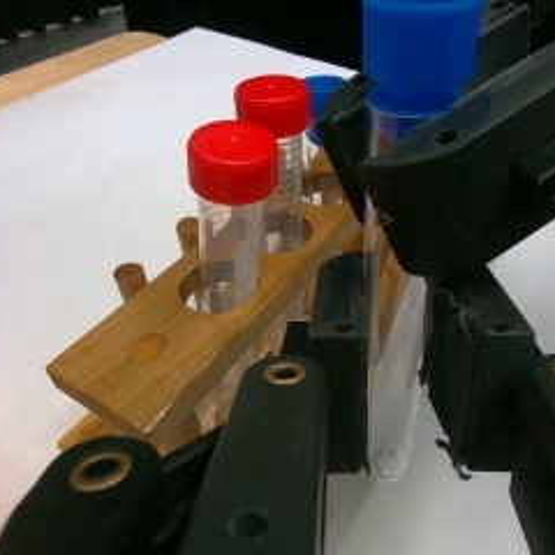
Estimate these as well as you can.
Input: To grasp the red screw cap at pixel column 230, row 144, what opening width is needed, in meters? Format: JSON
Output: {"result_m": 0.019}
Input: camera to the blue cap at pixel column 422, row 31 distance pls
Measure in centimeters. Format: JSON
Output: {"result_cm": 5.6}
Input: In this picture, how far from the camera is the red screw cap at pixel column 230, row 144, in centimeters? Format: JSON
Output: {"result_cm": 11.4}
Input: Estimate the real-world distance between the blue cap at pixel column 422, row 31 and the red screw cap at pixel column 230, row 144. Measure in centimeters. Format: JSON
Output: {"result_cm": 6.9}
